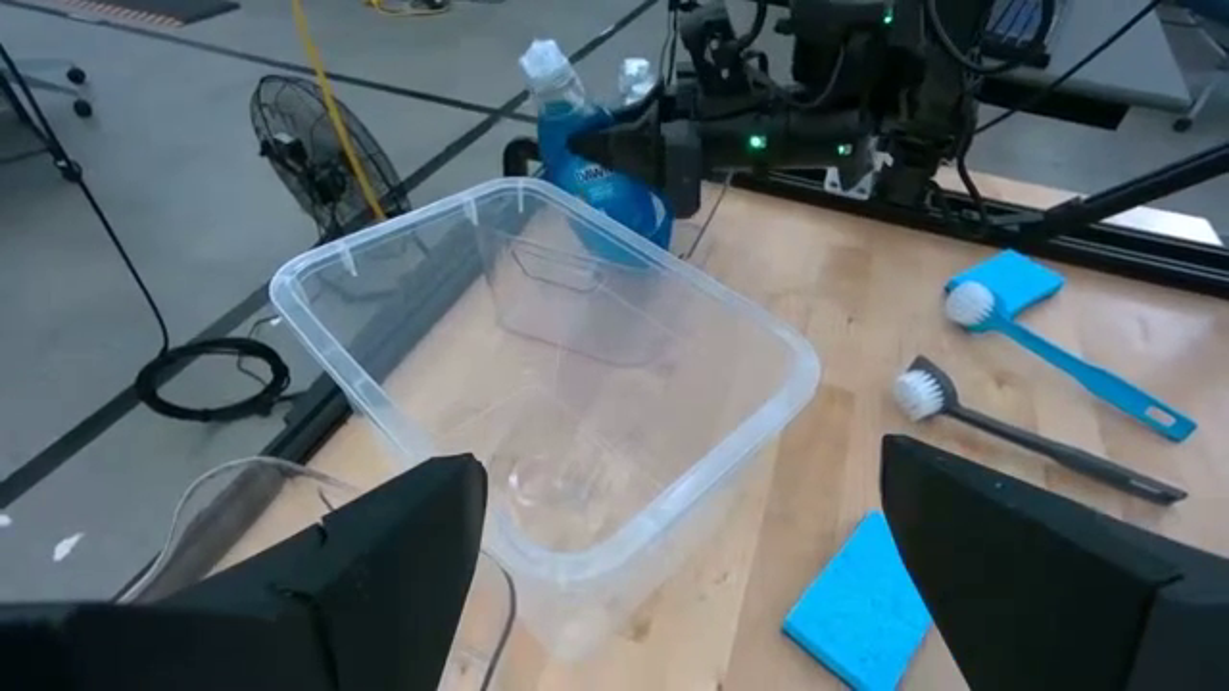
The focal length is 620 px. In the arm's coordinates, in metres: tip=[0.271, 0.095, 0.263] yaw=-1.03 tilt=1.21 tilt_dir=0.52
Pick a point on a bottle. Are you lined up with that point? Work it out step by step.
Bottle: pixel (611, 192)
Where the gripper would land if lowered straight down: below the image
Gap right in the image ≈ -0.011 m
Gap up in the image ≈ 0.394 m
Image right, in the arm's axes = (cos(yaw), sin(yaw)) = (cos(-1.03), sin(-1.03)) = (0.515, -0.857)
Image up, in the arm's axes = (-sin(yaw), cos(yaw)) = (0.857, 0.515)
Move = gap right × image right + gap up × image up = -0.011 × (0.515, -0.857) + 0.394 × (0.857, 0.515) = (0.332, 0.212) m
Goal = tip + move = (0.271, 0.095) + (0.332, 0.212) = (0.603, 0.307) m
Distance to move = √(0.332² + 0.212²) = 0.394 m
Lined up (within 0.02 m)? 0.394 ≥ 0.02, so no
